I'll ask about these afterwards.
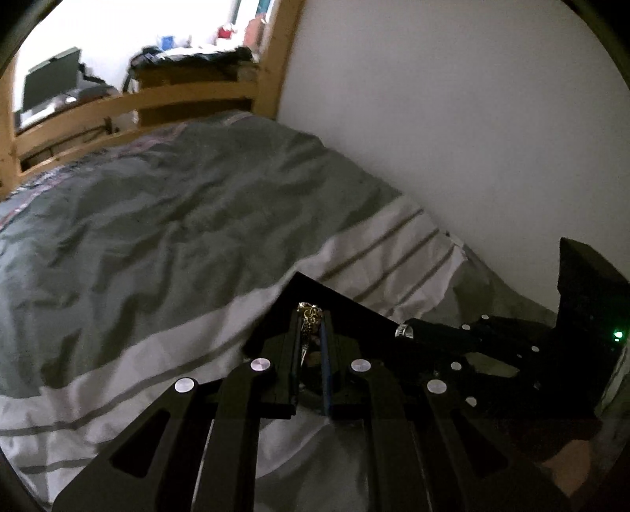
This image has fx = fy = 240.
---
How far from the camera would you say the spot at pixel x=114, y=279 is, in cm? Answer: I'd estimate 24.4 cm.
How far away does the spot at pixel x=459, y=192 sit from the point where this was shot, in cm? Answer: 46.7 cm or so.
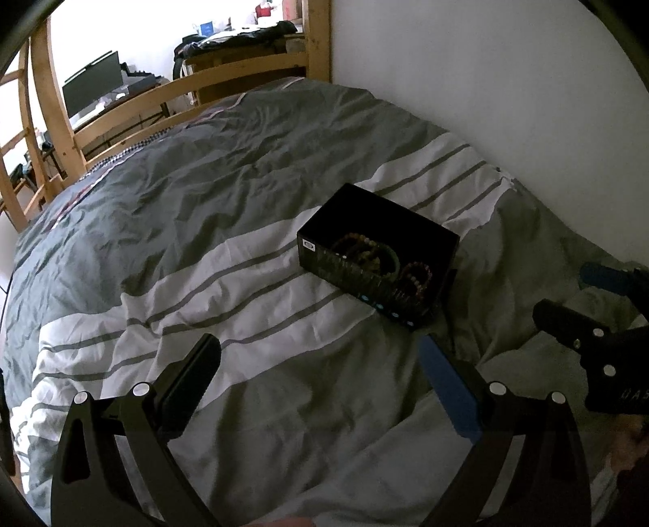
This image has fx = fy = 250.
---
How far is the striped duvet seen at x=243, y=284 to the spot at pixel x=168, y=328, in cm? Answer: Best guess: 11.1 cm.
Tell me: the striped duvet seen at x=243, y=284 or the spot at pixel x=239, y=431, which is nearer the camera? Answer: The spot at pixel x=239, y=431 is nearer.
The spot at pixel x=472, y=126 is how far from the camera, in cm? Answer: 47.0 cm, roughly.
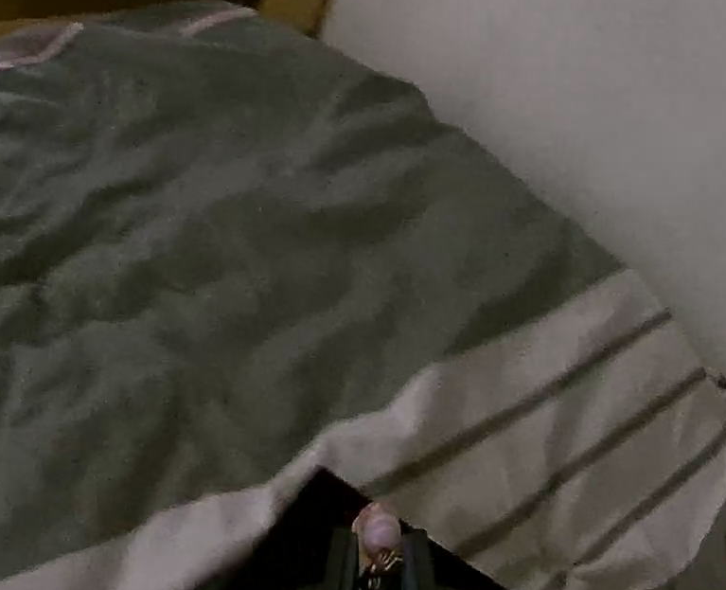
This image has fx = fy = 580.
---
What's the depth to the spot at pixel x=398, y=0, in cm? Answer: The camera is 77.9 cm from the spot at pixel x=398, y=0.
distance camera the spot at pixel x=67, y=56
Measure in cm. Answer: Estimated at 48.9 cm.
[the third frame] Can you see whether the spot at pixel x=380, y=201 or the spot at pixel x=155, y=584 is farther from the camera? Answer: The spot at pixel x=380, y=201, by depth.
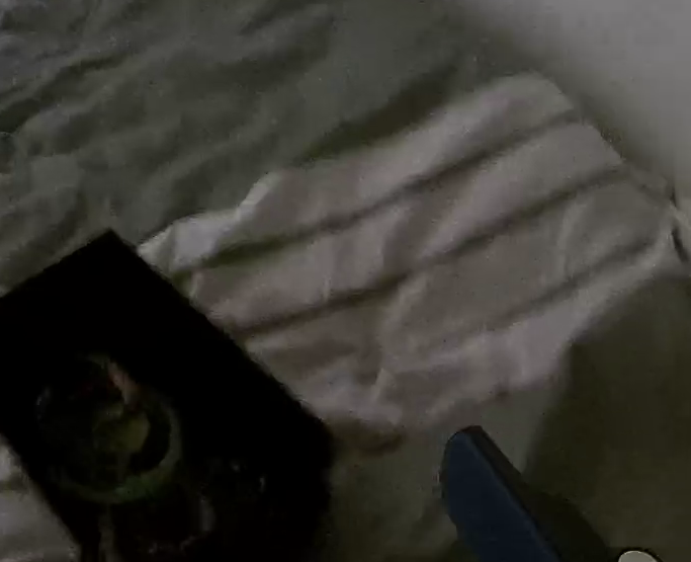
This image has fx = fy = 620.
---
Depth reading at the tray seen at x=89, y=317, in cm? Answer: The camera is 33.5 cm from the tray seen at x=89, y=317.
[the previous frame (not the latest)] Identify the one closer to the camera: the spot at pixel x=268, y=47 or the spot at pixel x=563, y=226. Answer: The spot at pixel x=563, y=226, I think.
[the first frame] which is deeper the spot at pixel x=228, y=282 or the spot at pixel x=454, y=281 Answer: The spot at pixel x=454, y=281 is the more distant one.
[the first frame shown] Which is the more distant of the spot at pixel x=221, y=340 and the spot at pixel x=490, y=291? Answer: The spot at pixel x=490, y=291, I'd say.
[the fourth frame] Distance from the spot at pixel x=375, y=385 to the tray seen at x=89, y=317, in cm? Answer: Looks like 16.7 cm.
